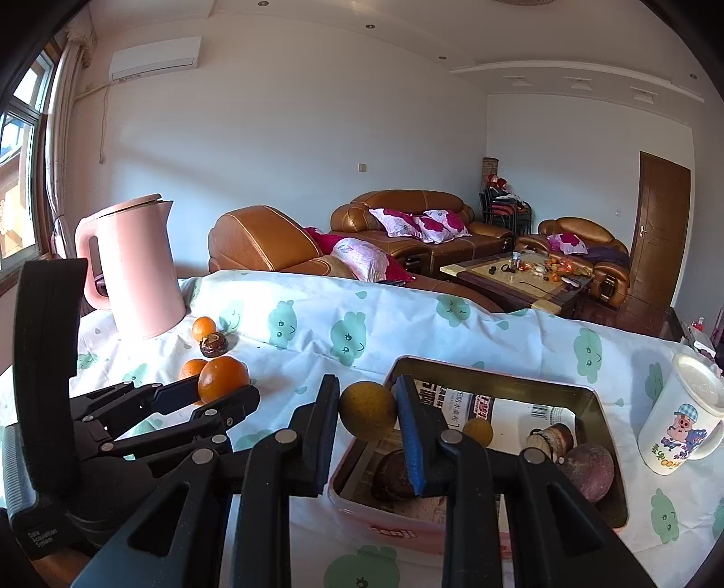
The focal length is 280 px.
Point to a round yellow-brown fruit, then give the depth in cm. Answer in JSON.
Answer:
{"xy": [368, 410], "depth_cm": 10.8}

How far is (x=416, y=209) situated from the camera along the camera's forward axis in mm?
2843

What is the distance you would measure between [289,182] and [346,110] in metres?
1.001

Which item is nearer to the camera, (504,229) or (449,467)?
(449,467)

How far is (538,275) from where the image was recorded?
5.312 feet

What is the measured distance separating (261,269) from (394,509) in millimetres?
1163

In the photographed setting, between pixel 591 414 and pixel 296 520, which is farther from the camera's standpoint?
pixel 591 414

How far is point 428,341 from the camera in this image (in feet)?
0.967

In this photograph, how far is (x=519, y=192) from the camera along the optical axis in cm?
355.5

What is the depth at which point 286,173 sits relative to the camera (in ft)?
7.248

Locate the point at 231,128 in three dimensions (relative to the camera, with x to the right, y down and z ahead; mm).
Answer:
(-1112, -1523, 1736)

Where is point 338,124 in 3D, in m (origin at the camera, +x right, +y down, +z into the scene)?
(-0.261, -1.854, 2.295)

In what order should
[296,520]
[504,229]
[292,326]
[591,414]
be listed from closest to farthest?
1. [296,520]
2. [591,414]
3. [292,326]
4. [504,229]

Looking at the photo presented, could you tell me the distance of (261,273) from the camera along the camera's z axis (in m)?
0.409

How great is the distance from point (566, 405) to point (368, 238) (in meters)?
2.143

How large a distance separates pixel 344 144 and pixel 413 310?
2.707 metres

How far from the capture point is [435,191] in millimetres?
3178

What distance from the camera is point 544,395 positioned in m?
0.214

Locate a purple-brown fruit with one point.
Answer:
(588,466)
